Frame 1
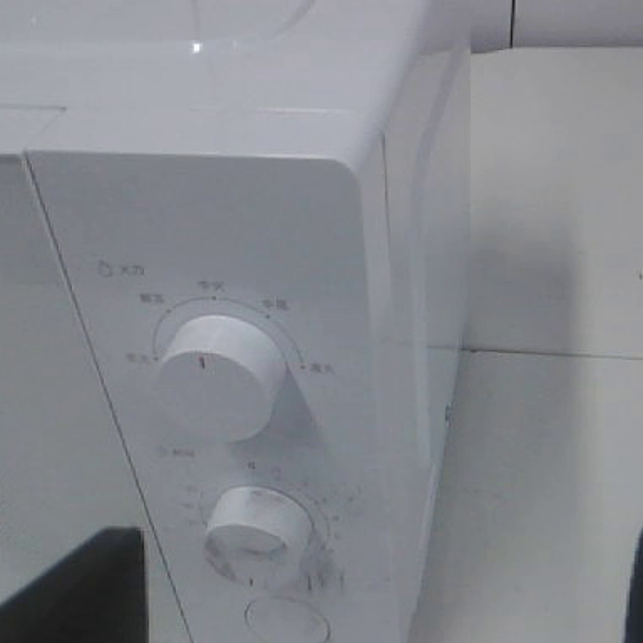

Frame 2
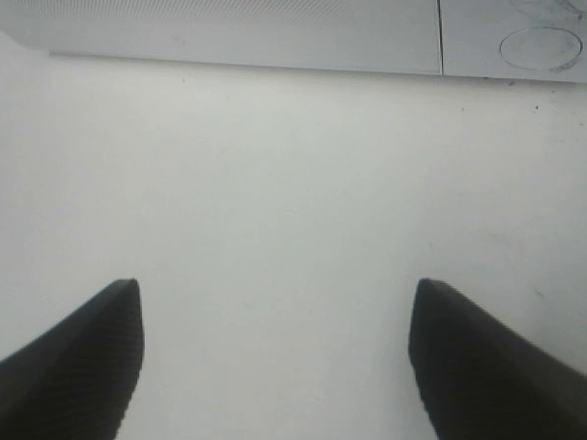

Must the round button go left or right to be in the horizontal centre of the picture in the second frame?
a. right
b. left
b. left

